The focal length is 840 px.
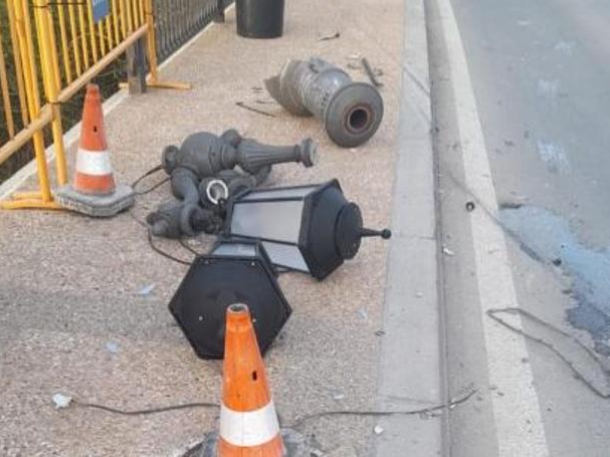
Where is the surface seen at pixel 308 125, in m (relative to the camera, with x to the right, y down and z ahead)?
(0.02, -0.79, 6.41)

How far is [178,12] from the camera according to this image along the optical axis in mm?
8184

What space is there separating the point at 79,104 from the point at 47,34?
3.32m

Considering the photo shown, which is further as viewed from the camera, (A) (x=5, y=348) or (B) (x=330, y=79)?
(B) (x=330, y=79)

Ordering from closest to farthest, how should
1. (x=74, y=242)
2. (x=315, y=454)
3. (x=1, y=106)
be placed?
(x=315, y=454), (x=74, y=242), (x=1, y=106)

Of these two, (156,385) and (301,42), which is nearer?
(156,385)

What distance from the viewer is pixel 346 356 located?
3525 mm

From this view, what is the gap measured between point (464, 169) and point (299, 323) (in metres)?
2.69

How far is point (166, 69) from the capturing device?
779cm

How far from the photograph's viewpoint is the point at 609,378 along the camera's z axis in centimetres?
373

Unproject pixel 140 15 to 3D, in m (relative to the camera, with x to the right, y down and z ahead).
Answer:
(-1.27, -1.64, 6.48)

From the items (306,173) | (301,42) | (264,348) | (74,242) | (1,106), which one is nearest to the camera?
(264,348)

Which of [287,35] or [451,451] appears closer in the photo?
[451,451]

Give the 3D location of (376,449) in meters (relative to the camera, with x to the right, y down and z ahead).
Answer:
(0.25, 0.79, 2.99)

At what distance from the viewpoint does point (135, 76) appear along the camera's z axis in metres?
6.90

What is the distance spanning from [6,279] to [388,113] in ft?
11.8

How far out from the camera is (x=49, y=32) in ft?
14.7

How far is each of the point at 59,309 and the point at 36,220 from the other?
0.99 metres

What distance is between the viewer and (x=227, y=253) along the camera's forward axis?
342cm

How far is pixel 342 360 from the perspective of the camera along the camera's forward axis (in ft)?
11.5

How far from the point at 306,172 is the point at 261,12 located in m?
4.07

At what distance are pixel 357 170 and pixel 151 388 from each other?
2.71 meters

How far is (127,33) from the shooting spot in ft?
20.3
